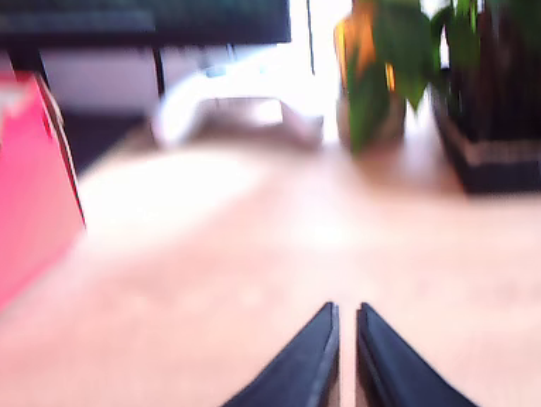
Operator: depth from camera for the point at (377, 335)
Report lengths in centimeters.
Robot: roughly 11.1 centimeters
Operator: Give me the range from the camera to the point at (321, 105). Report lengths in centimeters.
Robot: roughly 56.4 centimeters
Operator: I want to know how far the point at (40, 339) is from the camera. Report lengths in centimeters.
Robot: roughly 36.8 centimeters
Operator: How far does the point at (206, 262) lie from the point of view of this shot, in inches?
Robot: roughly 16.4 inches
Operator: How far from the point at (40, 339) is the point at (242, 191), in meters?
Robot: roughly 0.186 meters
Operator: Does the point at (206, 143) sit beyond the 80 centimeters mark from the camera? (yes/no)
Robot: no
